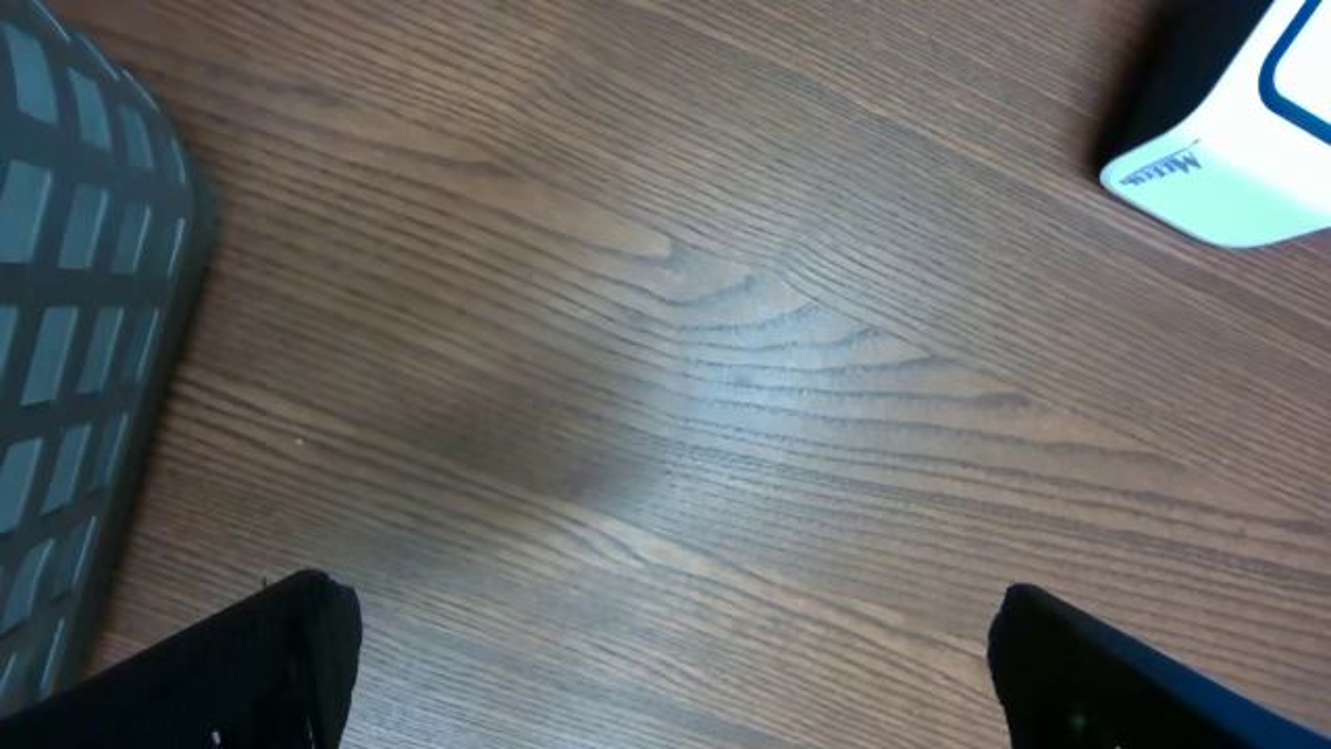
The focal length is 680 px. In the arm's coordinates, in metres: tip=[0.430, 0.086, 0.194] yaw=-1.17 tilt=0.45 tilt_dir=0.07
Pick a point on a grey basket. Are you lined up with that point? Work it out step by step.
Grey basket: at (105, 188)
Going straight down, the gripper lands at: (595, 439)
Offset right in the image ≈ -0.136 m
Offset up in the image ≈ 0.081 m
Image right, in the arm's axes = (cos(yaw), sin(yaw)) = (cos(-1.17), sin(-1.17)) = (0.390, -0.921)
Image up, in the arm's axes = (-sin(yaw), cos(yaw)) = (0.921, 0.390)
Move = offset right · image right + offset up · image up = -0.136 · (0.390, -0.921) + 0.081 · (0.921, 0.390) = (0.022, 0.157) m
Target = tip + move = (0.430, 0.086) + (0.022, 0.157) = (0.452, 0.243) m
Length of the move = √(0.022² + 0.157²) = 0.159 m
Lined up (within 0.02 m)? 0.159 ≥ 0.02, so no
